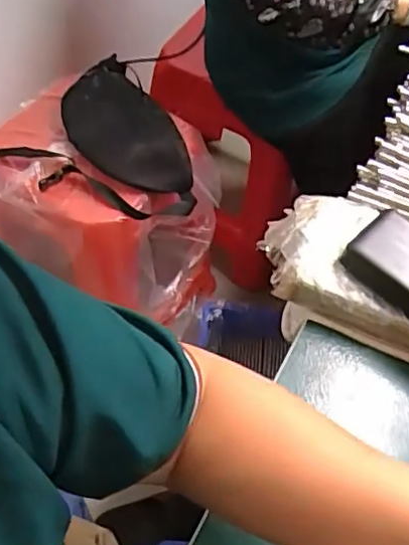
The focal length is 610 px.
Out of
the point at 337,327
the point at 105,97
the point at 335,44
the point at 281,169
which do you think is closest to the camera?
the point at 337,327

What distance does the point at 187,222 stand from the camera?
1.088 meters

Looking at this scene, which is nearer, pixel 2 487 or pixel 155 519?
pixel 2 487

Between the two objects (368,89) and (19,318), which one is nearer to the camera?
(19,318)

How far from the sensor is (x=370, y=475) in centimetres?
33.6

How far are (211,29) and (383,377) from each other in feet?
2.365

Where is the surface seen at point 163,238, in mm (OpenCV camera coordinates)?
(-74, -60, 1102)

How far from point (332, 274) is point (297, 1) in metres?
0.428

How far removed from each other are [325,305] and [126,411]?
28.3 centimetres

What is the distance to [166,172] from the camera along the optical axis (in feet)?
3.037

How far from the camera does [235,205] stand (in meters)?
1.259

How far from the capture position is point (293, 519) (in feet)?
1.126

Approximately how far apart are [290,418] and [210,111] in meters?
0.812

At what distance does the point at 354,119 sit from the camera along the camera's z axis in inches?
39.30

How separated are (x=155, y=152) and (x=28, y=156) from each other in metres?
0.190

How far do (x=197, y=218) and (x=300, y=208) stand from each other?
54.0 cm

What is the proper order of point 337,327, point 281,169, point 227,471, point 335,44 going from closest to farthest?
1. point 227,471
2. point 337,327
3. point 335,44
4. point 281,169

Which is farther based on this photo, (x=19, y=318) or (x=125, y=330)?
(x=125, y=330)

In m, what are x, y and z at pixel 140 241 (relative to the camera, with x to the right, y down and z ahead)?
(-0.103, -0.049, 0.980)

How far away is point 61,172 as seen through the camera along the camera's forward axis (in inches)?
36.07

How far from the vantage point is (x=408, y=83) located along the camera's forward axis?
69.0 centimetres

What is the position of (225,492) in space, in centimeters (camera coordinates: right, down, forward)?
(1.2, 13.3, 36.5)

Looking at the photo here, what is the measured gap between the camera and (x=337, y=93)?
98.3 cm
